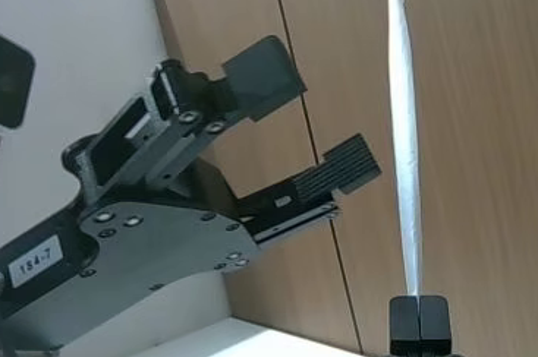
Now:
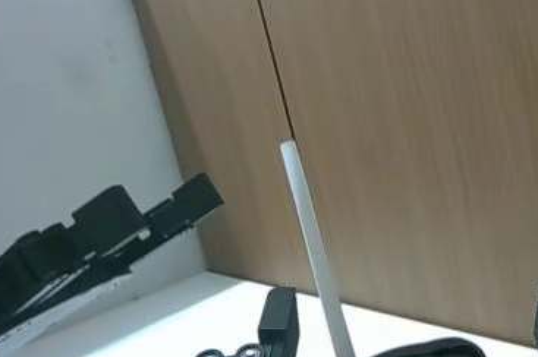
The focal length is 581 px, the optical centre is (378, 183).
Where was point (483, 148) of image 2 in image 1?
[522, 201]
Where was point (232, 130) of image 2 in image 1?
[259, 175]
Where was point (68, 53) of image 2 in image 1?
[100, 95]
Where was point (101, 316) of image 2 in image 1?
out of view
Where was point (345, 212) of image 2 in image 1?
[374, 263]
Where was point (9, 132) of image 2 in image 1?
[39, 173]
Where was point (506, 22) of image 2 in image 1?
out of view
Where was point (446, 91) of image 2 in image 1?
[483, 140]
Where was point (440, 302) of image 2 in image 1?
out of view
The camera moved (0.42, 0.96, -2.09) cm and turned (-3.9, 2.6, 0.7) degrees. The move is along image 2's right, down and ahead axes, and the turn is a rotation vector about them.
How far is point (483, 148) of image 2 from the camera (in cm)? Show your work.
Match in image 1: (522, 201)
Lens distortion: small
Corrected for the turn = (522, 201) rotated by (3.9, -2.6, -0.7) degrees = (494, 160)
Parallax in y = 160 - 148 = 12 px
Pixels from centre = 160 - 183 = -23 px
Depth = (focal length × move down - pixels from centre × move ahead) / parallax = (581 × 0.96 - (-23) × (-2.09)) / 12 = (557.76 - 48.07) / 12 = 509.69 / 12 = 42.5 cm
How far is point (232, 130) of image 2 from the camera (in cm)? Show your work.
Match in image 1: (259, 175)
Lens distortion: small
Corrected for the turn = (259, 175) rotated by (3.9, -2.6, -0.7) degrees = (230, 137)
Parallax in y = 137 - 130 = 7 px, too small to triangulate
Depth by eye ≈ 71.4 cm
